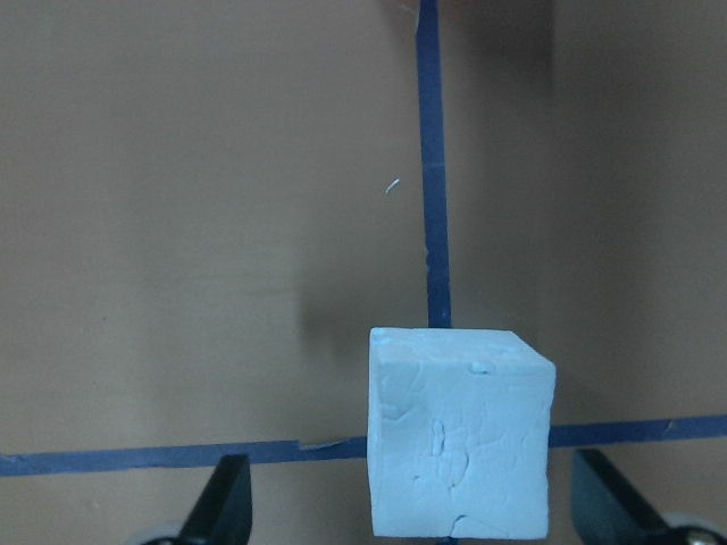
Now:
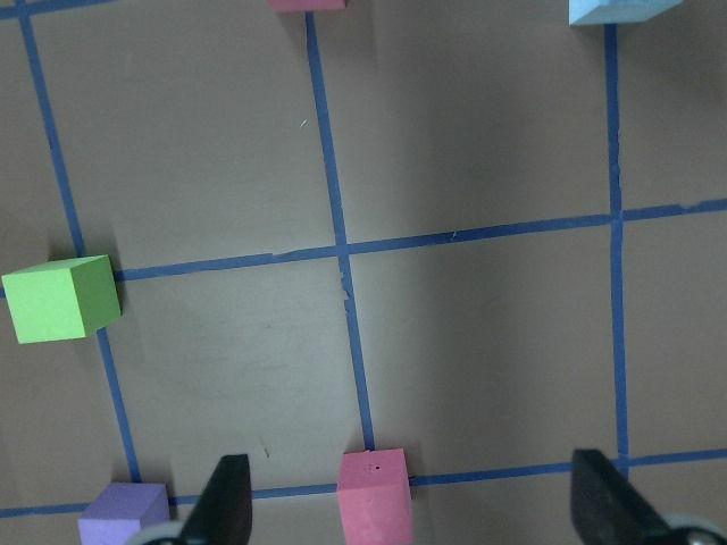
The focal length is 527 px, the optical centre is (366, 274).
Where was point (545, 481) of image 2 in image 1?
out of view
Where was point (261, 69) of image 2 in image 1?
[315, 75]
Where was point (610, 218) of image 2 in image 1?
out of view
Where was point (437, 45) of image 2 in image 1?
[671, 59]
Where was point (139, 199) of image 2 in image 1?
[33, 313]
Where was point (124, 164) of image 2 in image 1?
[9, 240]
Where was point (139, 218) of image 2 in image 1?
[29, 352]
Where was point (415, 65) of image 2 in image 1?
[624, 92]
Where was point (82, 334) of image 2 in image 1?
out of view
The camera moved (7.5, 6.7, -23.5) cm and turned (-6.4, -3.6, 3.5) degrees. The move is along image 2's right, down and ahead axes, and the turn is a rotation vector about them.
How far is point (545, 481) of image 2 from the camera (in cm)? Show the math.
Match in image 1: out of view, so can't triangulate
Depth by eye ≈ 51.2 cm
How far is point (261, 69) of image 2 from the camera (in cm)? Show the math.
Match in image 1: (315, 75)
Lens distortion: small
Without the rotation = (315, 75) rotated by (6.4, 3.6, -3.5) degrees = (332, 8)
Shift in x = 332 - 261 = 71 px
Pixels from centre = 332 - 366 = -34 px
Depth = (focal length · move right - pixels from centre · move ahead) / shift = (527 · 7.5 - (-34) · (-23.5)) / 71 = (3952.5 - 799) / 71 = 3153.5 / 71 = 44.4 cm
